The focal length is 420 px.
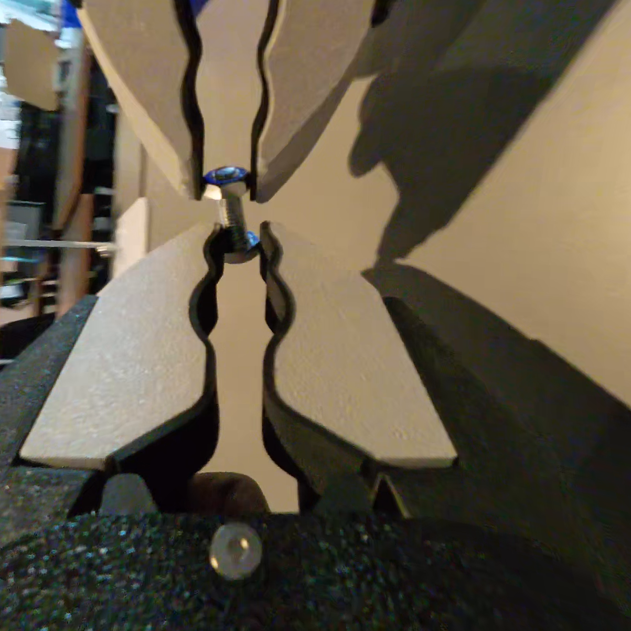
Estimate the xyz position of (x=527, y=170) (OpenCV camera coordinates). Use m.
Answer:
(0.056, -0.041, 0.122)

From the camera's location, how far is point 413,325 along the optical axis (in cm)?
9.6

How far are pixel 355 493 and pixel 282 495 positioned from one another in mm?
162

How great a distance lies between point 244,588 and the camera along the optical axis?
0.050m

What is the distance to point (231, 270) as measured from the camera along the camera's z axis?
263 mm

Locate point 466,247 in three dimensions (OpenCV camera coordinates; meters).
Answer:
(0.044, -0.022, 0.137)

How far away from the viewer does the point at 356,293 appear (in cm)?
10.1

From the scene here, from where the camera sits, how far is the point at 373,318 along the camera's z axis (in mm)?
95

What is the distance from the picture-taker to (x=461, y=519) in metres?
0.066

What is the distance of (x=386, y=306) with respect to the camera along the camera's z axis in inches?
3.91

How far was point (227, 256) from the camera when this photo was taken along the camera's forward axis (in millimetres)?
132

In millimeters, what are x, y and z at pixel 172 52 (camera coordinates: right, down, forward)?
(-33, -62, 87)

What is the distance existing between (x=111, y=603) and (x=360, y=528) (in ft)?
0.098

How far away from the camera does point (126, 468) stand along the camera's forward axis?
0.063m
